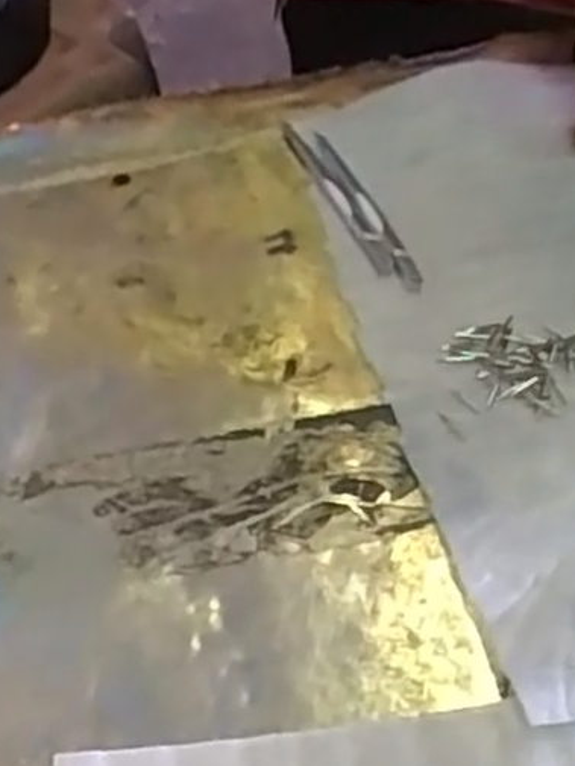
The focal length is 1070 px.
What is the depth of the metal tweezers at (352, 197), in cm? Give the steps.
Edge pixels: (292, 126), (408, 291)
Physical size parallel to the image plane ≈ 8.4 cm
Size in pixels = √((408 − 292)² + (291 − 126)²) = 202 px
Distance = focal length × physical size / size in pixels = 1070 × 8.4 / 202 = 44.5 cm
